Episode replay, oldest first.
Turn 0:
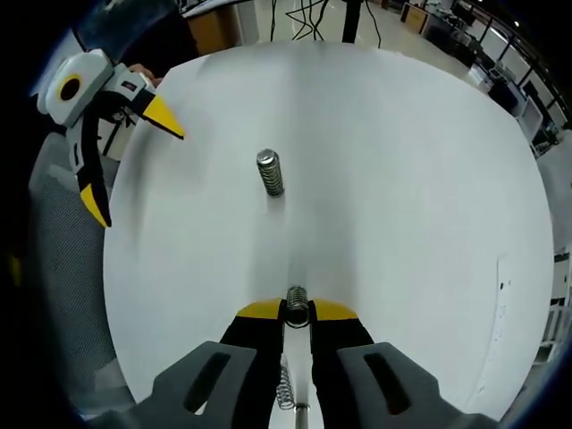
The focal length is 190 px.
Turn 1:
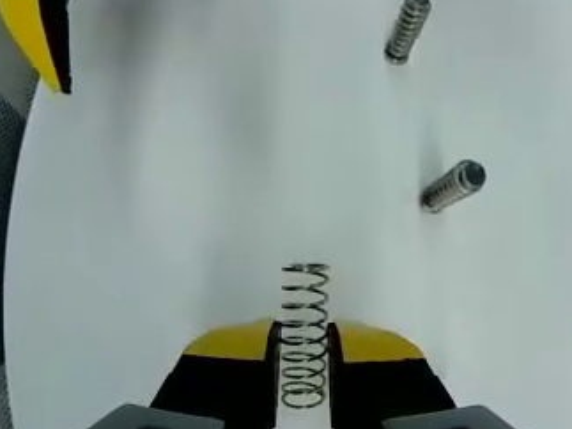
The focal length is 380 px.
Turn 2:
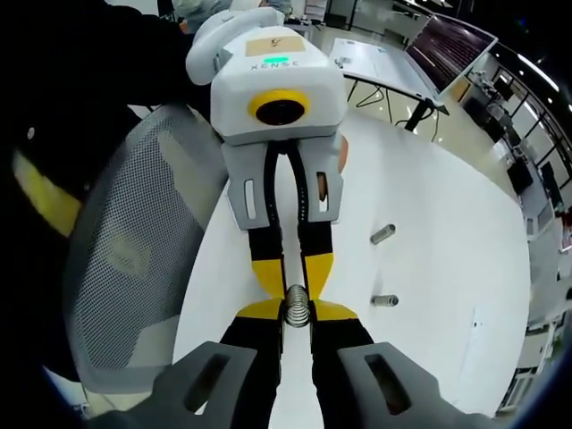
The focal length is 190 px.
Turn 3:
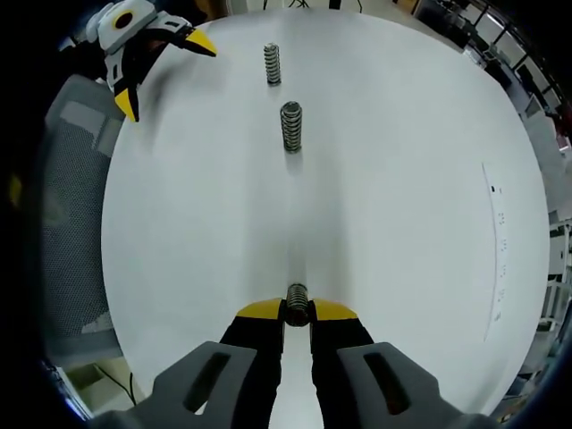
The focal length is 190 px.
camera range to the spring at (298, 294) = 128 mm.
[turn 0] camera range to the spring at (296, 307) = 107 mm.
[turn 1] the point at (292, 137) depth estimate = 215 mm.
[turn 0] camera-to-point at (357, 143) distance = 185 mm.
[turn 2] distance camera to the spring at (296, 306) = 111 mm.
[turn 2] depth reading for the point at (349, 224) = 295 mm.
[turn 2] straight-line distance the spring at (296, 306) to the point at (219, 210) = 227 mm.
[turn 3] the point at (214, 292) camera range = 150 mm.
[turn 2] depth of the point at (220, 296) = 239 mm.
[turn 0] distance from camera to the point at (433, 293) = 143 mm.
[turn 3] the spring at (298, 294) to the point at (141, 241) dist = 173 mm.
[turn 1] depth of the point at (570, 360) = 187 mm.
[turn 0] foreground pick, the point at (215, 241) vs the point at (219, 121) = The point at (215, 241).
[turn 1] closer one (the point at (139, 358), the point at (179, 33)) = The point at (139, 358).
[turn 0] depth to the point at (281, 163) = 180 mm.
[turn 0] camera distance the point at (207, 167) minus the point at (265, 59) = -53 mm.
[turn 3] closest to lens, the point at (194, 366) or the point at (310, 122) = The point at (194, 366).
